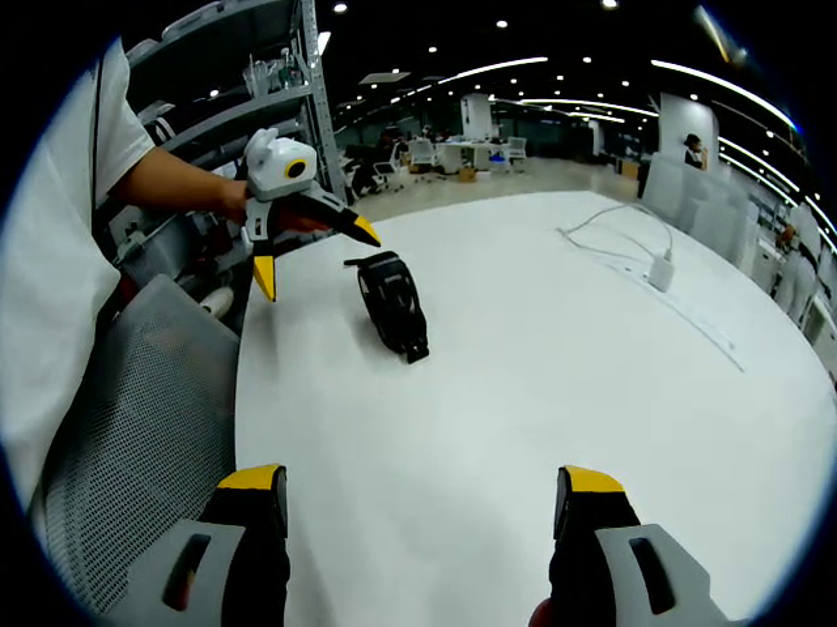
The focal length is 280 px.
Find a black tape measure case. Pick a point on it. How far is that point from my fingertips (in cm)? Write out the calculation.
Where the fingertips would meet: pixel (429, 458), depth ≈ 12.5 cm
Black tape measure case: pixel (385, 280), depth ≈ 24.1 cm
Ahead = object depth − fingertip depth = 24.1 − 12.5 = 11.6 cm
Right of the fingertips ≈ -3.6 cm
Down from the fingertips ≈ -10.8 cm
Total distance = √(ahead² + right² + down²) = √(11.6² + (-3.6)² + (-10.8)²) = 16.3 cm
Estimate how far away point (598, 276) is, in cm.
36.0
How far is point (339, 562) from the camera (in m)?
0.131
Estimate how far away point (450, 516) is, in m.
0.155
